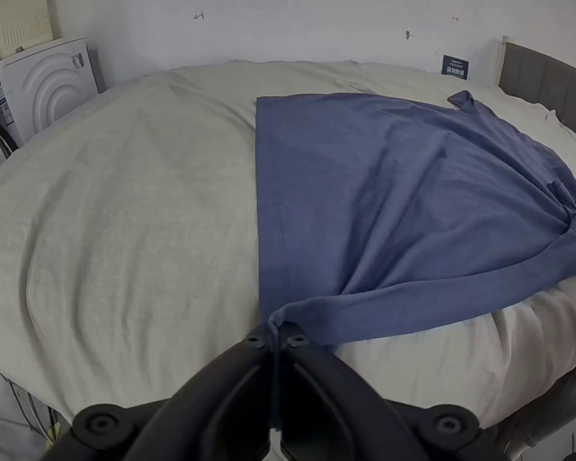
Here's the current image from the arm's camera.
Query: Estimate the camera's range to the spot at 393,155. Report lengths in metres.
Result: 0.272 m from the camera.
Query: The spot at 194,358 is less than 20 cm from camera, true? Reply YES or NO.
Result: YES.
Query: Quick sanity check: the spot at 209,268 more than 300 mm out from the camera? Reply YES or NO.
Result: NO.
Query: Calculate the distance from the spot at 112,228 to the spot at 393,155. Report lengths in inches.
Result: Best guess: 12.6 in.
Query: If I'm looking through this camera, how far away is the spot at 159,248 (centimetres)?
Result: It's roughly 18.5 cm from the lens.
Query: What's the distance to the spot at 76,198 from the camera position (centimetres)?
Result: It's about 23.0 cm away.
